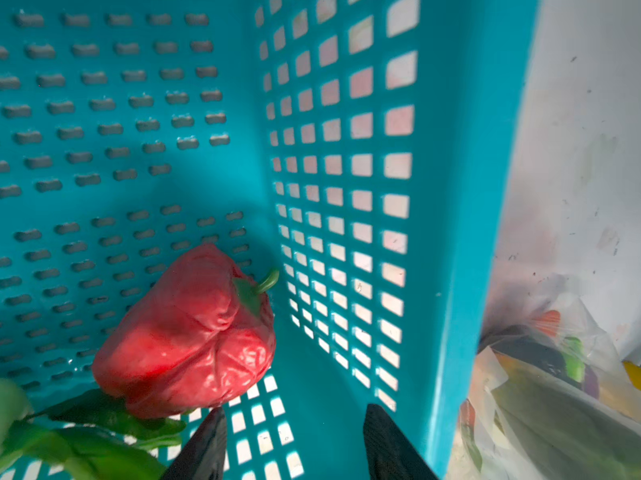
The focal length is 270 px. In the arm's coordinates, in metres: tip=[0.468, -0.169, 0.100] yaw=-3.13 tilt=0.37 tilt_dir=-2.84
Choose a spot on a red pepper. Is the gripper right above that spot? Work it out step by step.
Red pepper: pixel (188, 351)
Spot straight below the gripper: (268, 358)
Gap right in the image ≈ -0.033 m
Gap up in the image ≈ 0.009 m
Image right, in the arm's axes = (cos(yaw), sin(yaw)) = (cos(-3.13), sin(-3.13)) = (-1.000, -0.012)
Image up, in the arm's axes = (-sin(yaw), cos(yaw)) = (0.012, -1.000)
Move = gap right × image right + gap up × image up = -0.033 × (-1.000, -0.012) + 0.009 × (0.012, -1.000) = (0.033, -0.009) m
Target = tip + move = (0.468, -0.169) + (0.033, -0.009) = (0.501, -0.178) m
Length of the move = √(0.033² + (-0.009)²) = 0.034 m
Lined up (within 0.02 m)? 0.034 ≥ 0.02, so no
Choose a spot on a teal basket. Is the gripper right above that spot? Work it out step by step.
Teal basket: pixel (301, 134)
Spot straight below the gripper: (268, 358)
Gap right in the image ≈ 0.021 m
Gap up in the image ≈ 0.088 m
Image right, in the arm's axes = (cos(yaw), sin(yaw)) = (cos(-3.13), sin(-3.13)) = (-1.000, -0.012)
Image up, in the arm's axes = (-sin(yaw), cos(yaw)) = (0.012, -1.000)
Move = gap right × image right + gap up × image up = 0.021 × (-1.000, -0.012) + 0.088 × (0.012, -1.000) = (-0.020, -0.088) m
Target = tip + move = (0.468, -0.169) + (-0.020, -0.088) = (0.448, -0.257) m
Length of the move = √((-0.020)² + (-0.088)²) = 0.090 m
Lined up (within 0.02 m)? 0.090 ≥ 0.02, so no
